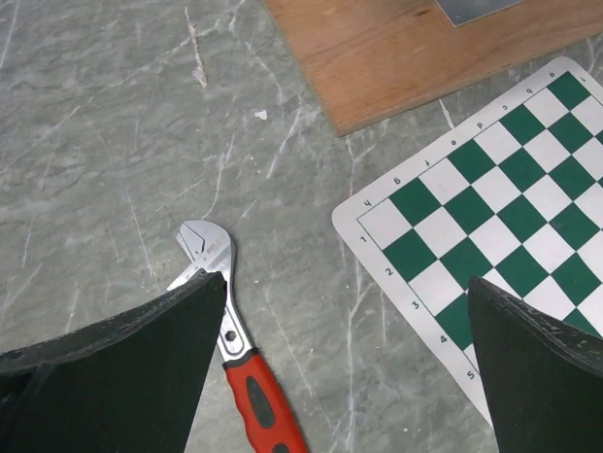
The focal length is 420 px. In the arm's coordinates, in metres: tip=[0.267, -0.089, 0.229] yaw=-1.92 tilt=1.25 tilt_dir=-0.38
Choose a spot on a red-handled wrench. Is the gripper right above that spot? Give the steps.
Red-handled wrench: pixel (273, 432)
Spot straight below the gripper: (331, 348)
Offset right in the image ~ -0.043 m
Offset up in the image ~ -0.063 m
Image right, in the arm's axes = (cos(yaw), sin(yaw)) = (cos(-1.92), sin(-1.92)) = (-0.342, -0.940)
Image up, in the arm's axes = (-sin(yaw), cos(yaw)) = (0.940, -0.342)
Move = offset right * image right + offset up * image up = -0.043 * (-0.342, -0.940) + (-0.063) * (0.940, -0.342) = (-0.045, 0.062) m
Goal = tip + move = (0.267, -0.089) + (-0.045, 0.062) = (0.222, -0.027) m
Distance to move = sqrt((-0.045)**2 + 0.062**2) = 0.077 m
Lined up (within 0.02 m)? 0.077 >= 0.02, so no
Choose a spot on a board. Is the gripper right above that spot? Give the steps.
Board: pixel (547, 203)
Spot straight below the gripper: (331, 348)
Offset right in the image ~ 0.204 m
Offset up in the image ~ 0.139 m
Image right, in the arm's axes = (cos(yaw), sin(yaw)) = (cos(-1.92), sin(-1.92)) = (-0.342, -0.940)
Image up, in the arm's axes = (-sin(yaw), cos(yaw)) = (0.940, -0.342)
Move = offset right * image right + offset up * image up = 0.204 * (-0.342, -0.940) + 0.139 * (0.940, -0.342) = (0.061, -0.239) m
Goal = tip + move = (0.267, -0.089) + (0.061, -0.239) = (0.328, -0.328) m
Distance to move = sqrt(0.061**2 + (-0.239)**2) = 0.247 m
Lined up (within 0.02 m)? 0.247 >= 0.02, so no
